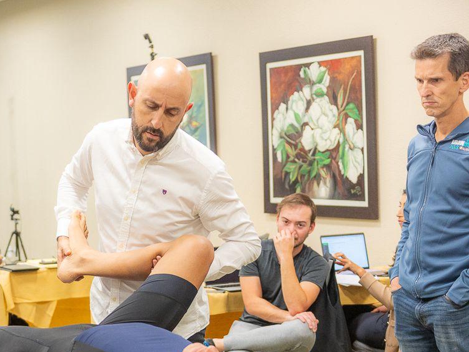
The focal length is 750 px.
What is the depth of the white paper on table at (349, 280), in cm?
358.0
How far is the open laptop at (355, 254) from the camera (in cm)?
405.5
